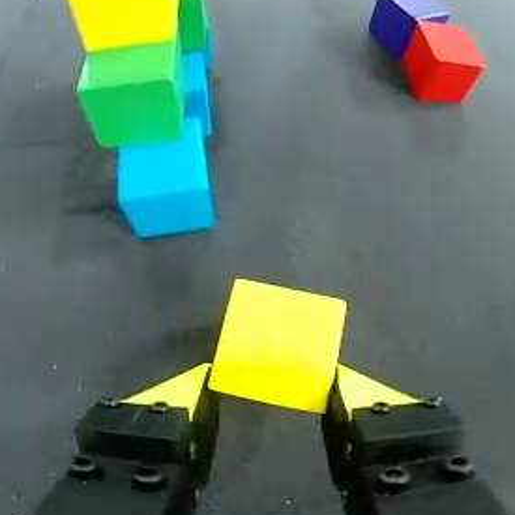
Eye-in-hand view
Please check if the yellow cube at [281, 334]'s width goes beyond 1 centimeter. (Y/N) Y
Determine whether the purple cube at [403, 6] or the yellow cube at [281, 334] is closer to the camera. The yellow cube is the nearer one.
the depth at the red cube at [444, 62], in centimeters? Depth: 16 centimeters.
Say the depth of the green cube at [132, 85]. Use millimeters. Its depth is about 105 millimeters.
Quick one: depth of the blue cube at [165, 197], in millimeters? Looks like 126 millimeters.
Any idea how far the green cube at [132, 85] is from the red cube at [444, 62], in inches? Close to 6 inches.
